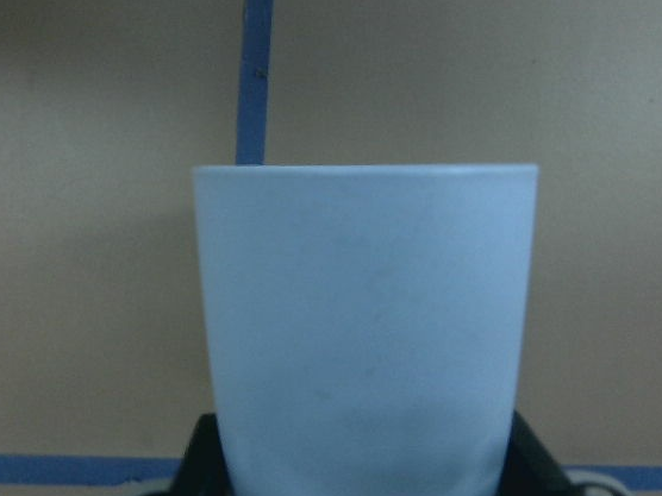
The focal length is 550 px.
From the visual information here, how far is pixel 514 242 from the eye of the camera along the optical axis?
0.17 metres

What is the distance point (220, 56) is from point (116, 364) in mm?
112

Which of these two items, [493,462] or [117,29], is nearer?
[493,462]

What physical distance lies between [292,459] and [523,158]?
0.479ft

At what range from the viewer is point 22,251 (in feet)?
0.59

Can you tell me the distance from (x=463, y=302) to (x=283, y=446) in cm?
5.1

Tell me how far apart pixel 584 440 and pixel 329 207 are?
170mm

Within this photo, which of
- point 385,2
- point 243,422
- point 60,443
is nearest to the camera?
point 243,422

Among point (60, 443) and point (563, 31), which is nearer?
point (60, 443)

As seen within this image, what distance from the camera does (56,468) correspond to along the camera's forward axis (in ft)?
0.59

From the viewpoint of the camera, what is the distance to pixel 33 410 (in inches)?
7.07

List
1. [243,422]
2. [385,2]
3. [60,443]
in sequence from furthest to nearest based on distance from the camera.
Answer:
[385,2] > [60,443] > [243,422]

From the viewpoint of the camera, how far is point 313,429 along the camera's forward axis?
12.2 centimetres

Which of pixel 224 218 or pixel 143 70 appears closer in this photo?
pixel 224 218

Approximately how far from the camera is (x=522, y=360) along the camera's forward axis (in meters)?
0.21

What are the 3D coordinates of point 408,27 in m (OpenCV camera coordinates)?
(0.029, -0.082, 0.205)

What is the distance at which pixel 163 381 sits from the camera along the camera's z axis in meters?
0.19

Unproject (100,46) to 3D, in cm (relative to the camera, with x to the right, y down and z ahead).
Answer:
(-7.8, -6.8, 18.3)

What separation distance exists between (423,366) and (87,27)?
0.513 feet

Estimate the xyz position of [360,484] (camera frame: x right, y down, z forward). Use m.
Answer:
(0.006, 0.053, 0.125)

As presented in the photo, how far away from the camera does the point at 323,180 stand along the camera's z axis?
0.11m

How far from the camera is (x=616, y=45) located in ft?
0.73

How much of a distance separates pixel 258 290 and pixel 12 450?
121mm
